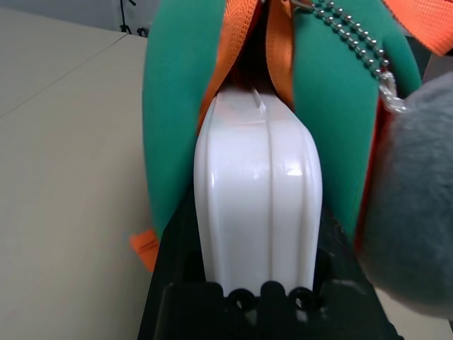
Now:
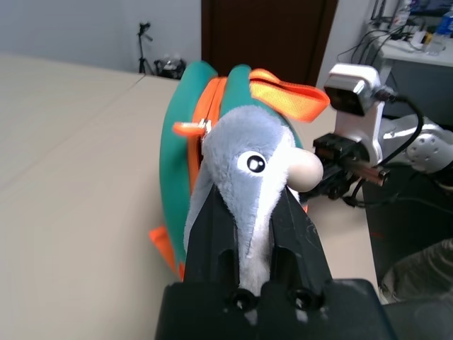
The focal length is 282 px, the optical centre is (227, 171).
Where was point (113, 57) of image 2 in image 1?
[91, 22]
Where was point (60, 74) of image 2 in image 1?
[19, 23]
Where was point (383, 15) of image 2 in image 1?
out of view
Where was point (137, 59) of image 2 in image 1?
[118, 25]
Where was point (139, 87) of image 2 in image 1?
[122, 45]
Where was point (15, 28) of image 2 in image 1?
out of view
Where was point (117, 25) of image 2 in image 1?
out of view
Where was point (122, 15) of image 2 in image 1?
out of view
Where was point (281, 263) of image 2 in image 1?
on the gripper
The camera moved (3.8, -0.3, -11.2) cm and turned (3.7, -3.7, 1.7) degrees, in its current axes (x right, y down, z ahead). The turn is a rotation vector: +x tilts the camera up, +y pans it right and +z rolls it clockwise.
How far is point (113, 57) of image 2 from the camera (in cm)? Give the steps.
Same point in image 1: (91, 22)
Lens distortion: small
Corrected for the turn = (91, 22) rotated by (-3.7, 3.7, -1.7) degrees = (113, 52)
Shift in y = 52 − 57 = -5 px, too small to triangulate
Estimated depth ≈ 232.8 cm
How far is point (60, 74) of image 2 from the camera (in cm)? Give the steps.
Same point in image 1: (19, 23)
Lens distortion: small
Corrected for the turn = (19, 23) rotated by (-3.7, 3.7, -1.7) degrees = (48, 57)
Shift in y = 57 − 74 = -17 px
Pixels from centre = 57 − 171 = -114 px
Depth = (focal length × move down − pixels from centre × move ahead) / shift = (282 × (-0.3) − (-114) × (-11.2)) / (-17) = (-84.6 − 1276.8) / (-17) = -1361.4 / (-17) = 80.1 cm
